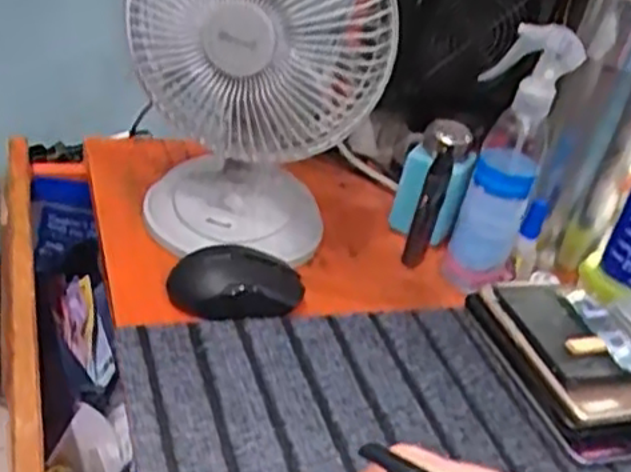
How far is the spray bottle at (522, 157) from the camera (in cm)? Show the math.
Opposite edges: (548, 24), (457, 288)
True size ~ 21.8 cm
Apparent size = sqrt((548 - 457)**2 + (288 - 24)**2) = 279 px
Focal length ~ 810 px
Distance = focal length * true size / apparent size = 810 * 21.8 / 279 = 63.3 cm
